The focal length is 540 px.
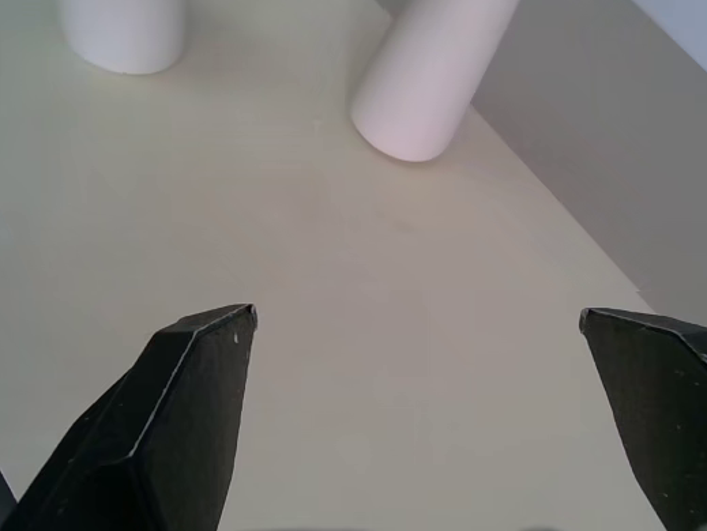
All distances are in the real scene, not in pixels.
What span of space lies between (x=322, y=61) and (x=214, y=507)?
0.408 metres

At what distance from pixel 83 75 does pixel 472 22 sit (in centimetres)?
24.5

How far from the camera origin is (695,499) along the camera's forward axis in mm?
70

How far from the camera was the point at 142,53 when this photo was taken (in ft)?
1.122

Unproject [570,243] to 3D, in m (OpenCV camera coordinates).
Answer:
(0.179, -0.018, 0.435)

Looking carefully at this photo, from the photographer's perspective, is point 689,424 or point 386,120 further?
point 386,120

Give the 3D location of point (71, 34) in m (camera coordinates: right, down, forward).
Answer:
(-0.177, -0.145, 0.343)

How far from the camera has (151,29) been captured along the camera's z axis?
0.331 meters

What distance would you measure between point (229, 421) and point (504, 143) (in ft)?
1.416

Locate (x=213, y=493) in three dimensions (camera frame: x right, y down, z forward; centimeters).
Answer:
(-2.0, 3.4, 7.9)

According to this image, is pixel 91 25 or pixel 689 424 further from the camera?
pixel 91 25

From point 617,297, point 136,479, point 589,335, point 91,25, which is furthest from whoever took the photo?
point 617,297

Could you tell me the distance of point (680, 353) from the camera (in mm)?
72

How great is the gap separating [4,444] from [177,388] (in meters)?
0.217

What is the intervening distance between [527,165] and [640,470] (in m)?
0.416

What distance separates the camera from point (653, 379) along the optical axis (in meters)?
0.078

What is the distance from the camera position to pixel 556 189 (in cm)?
46.4

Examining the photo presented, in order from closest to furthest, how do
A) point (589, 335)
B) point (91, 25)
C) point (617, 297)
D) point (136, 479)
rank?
point (136, 479)
point (589, 335)
point (91, 25)
point (617, 297)

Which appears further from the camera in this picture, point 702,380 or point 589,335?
point 589,335

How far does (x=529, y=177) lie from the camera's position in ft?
1.500

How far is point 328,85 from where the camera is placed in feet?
1.396

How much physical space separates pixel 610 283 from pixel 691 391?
39.3cm

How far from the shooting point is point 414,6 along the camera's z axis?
0.322 metres
